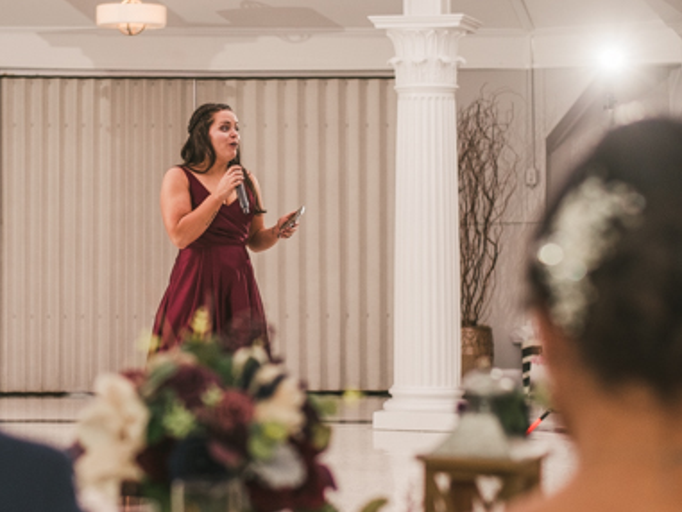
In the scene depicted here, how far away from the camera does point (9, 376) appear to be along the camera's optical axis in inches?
385

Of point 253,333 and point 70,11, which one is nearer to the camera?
point 253,333

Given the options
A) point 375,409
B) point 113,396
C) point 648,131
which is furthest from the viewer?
point 375,409

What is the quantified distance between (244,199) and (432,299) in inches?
84.0

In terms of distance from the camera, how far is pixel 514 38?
404 inches

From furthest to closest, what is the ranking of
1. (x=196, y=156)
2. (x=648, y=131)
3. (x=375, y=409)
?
(x=375, y=409) > (x=196, y=156) > (x=648, y=131)

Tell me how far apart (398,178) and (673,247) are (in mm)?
6276

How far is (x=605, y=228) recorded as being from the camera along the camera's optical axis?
1.05m

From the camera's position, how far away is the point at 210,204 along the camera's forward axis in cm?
526

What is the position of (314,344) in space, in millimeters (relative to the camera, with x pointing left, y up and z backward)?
(201, -653, -10116)

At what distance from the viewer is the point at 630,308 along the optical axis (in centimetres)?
104

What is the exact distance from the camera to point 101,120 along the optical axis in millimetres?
9958

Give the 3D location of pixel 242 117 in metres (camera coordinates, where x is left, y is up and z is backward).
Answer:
(0.73, 1.03, -10.12)

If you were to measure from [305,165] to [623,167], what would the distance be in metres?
9.08

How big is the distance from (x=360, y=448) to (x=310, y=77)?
3.91 metres

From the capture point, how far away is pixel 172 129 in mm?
10028

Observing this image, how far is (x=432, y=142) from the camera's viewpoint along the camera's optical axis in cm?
727

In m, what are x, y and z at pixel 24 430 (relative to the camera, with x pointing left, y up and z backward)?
(1.79, -0.99, -7.63)

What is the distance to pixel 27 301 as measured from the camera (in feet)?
32.2

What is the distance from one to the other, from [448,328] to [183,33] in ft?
12.4

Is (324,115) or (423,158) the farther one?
(324,115)

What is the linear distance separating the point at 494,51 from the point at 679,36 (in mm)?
1294

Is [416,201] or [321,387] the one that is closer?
[416,201]
